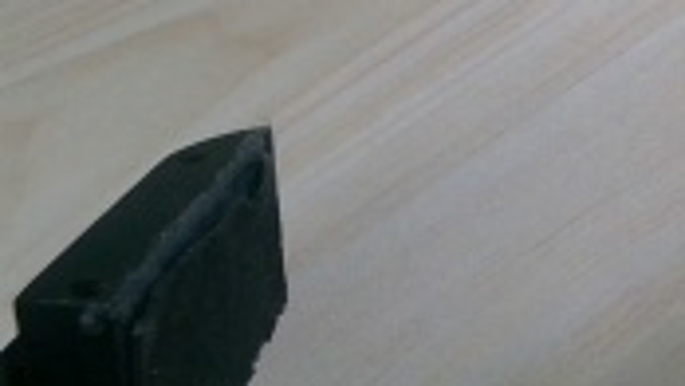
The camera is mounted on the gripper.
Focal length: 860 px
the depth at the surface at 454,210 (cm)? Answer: 17.6 centimetres
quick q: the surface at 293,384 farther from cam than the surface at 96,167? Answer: no
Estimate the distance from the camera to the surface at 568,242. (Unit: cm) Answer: 17.0 centimetres
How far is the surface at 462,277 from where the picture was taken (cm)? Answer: 16.9 centimetres
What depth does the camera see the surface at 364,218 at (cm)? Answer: 17.8 centimetres
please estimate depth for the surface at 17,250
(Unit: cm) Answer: 18.3 centimetres
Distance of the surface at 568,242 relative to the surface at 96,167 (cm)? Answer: 9.9 centimetres
